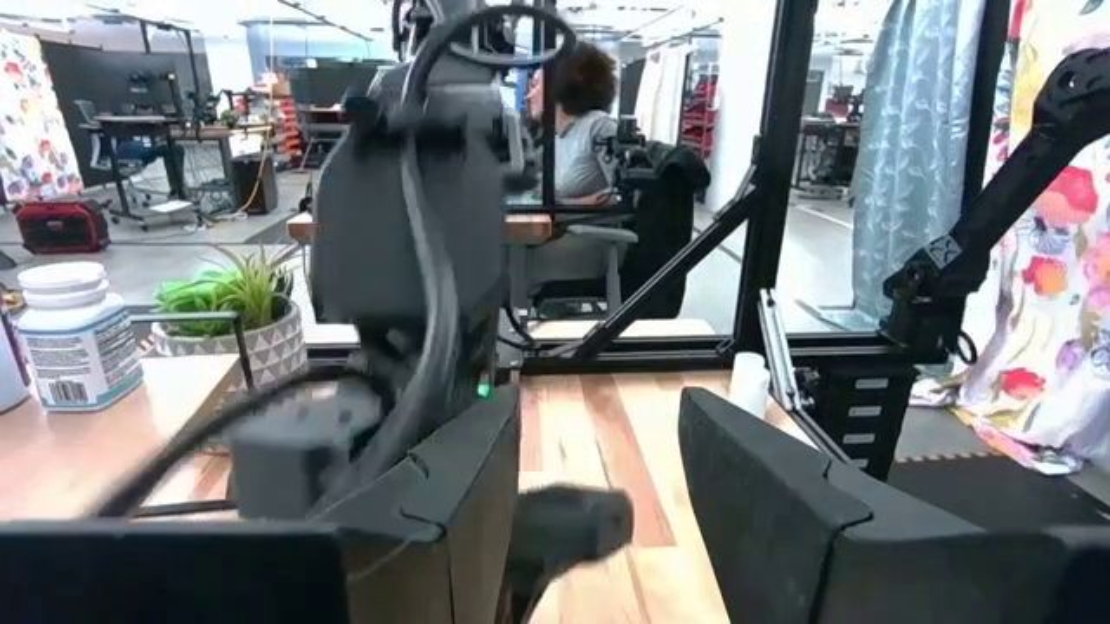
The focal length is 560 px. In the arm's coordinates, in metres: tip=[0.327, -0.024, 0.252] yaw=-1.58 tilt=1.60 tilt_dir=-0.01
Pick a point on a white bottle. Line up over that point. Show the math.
White bottle: at (73, 333)
Where the gripper would land: below the image
Error right in the image ≈ -0.292 m
Error up in the image ≈ 0.201 m
Image right, in the arm's axes = (cos(yaw), sin(yaw)) = (cos(-1.58), sin(-1.58)) = (-0.009, -1.000)
Image up, in the arm's axes = (-sin(yaw), cos(yaw)) = (1.000, -0.009)
Move = error right · image right + error up · image up = -0.292 · (-0.009, -1.000) + 0.201 · (1.000, -0.009) = (0.204, 0.290) m
Goal = tip + move = (0.327, -0.024) + (0.204, 0.290) = (0.531, 0.266) m
Length of the move = √(0.204² + 0.290²) = 0.355 m
Already lined up (within 0.02 m)? 0.355 ≥ 0.02, so no
